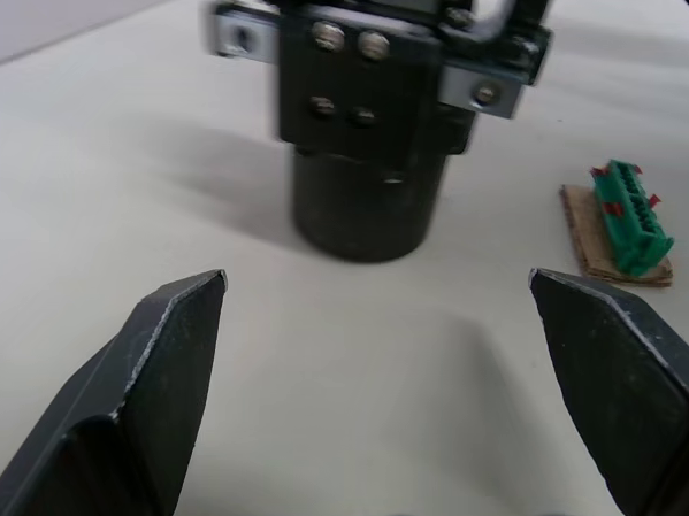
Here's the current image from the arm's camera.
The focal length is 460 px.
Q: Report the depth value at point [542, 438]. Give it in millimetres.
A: 102 millimetres
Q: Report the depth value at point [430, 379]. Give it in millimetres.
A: 114 millimetres
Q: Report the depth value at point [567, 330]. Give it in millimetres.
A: 86 millimetres
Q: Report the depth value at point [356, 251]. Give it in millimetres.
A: 143 millimetres
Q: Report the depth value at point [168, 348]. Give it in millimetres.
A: 69 millimetres
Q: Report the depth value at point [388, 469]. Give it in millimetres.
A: 97 millimetres
